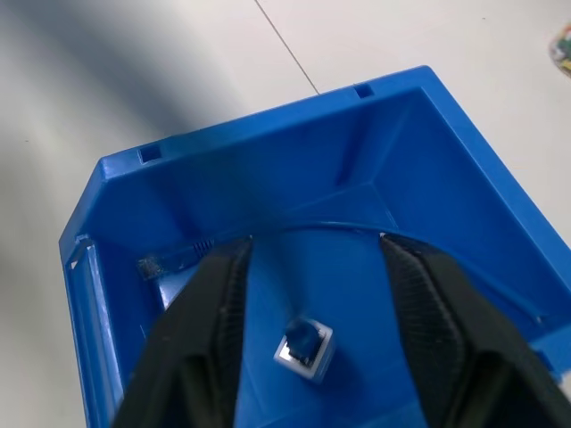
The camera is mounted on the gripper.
<question>Tell me the distance between the camera and the coupler near [303, 349]. Tell me briefly.</question>
<answer>It's 18 centimetres away.</answer>
<question>How far into the scene is point [367, 106], counting from the camera? Tell me briefly.</question>
<answer>It's 16 centimetres away.</answer>
<question>Which sits in front relative to the camera, point [558, 102] or point [415, 250]? Tell me briefly.</question>
<answer>Point [415, 250] is closer.</answer>
<question>Compute the norm of the vector from the coupler near [303, 349] to point [379, 151]. Tell me briefly.</question>
<answer>12 centimetres or so.</answer>
<question>What's the distance to point [268, 28] from the camera position? Tell me briefly.</question>
<answer>Close to 31 centimetres.</answer>
